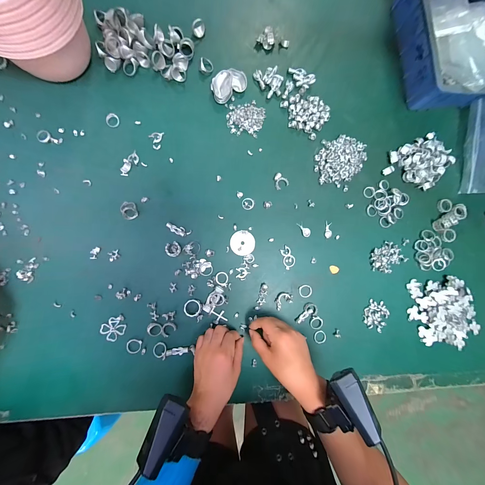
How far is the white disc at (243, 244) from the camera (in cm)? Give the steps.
Edge pixels: (242, 230), (242, 256)
Physical size ≈ 4.5 cm
Size in pixels = 256 - 230 = 26 px
Focal length ≈ 230 px
Distance from the camera = focal length × physical size / size in pixels = 230 × 4.5 / 26 = 39.8 cm
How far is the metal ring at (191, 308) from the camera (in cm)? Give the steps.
Edge pixels: (183, 308), (201, 308)
Physical size ≈ 3.0 cm
Size in pixels = 201 - 183 = 18 px
Distance from the camera = focal length × physical size / size in pixels = 230 × 3.0 / 18 = 38.3 cm
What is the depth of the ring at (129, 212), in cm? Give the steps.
Edge pixels: (119, 211), (138, 211)
Physical size ≈ 3.0 cm
Size in pixels = 138 - 119 = 19 px
Distance from the camera = focal length × physical size / size in pixels = 230 × 3.0 / 19 = 36.3 cm
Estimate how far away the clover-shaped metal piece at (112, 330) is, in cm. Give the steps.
Edge pixels: (100, 334), (123, 316)
Physical size ≈ 4.6 cm
Size in pixels = √((123 - 100)² + (334 - 316)²) = 29 px
Distance from the camera = focal length × physical size / size in pixels = 230 × 4.6 / 29 = 36.5 cm
